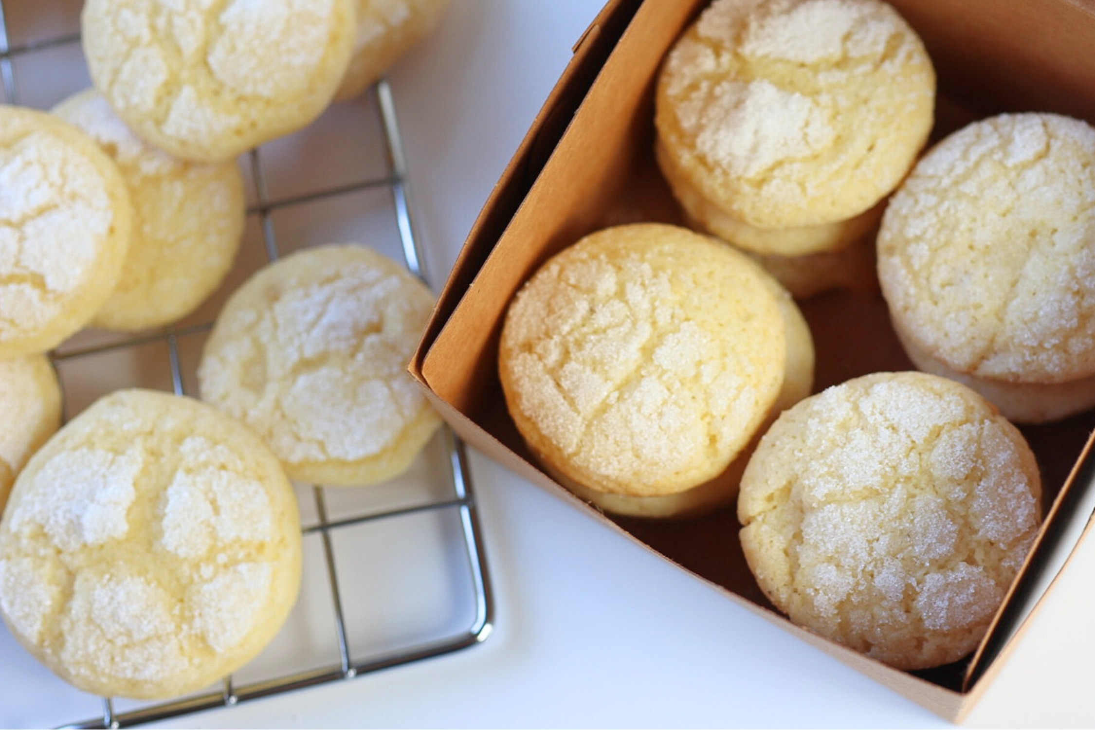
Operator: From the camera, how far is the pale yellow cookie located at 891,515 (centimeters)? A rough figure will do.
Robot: 26 centimeters.
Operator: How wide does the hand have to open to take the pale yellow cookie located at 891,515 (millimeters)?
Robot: 54 millimeters.
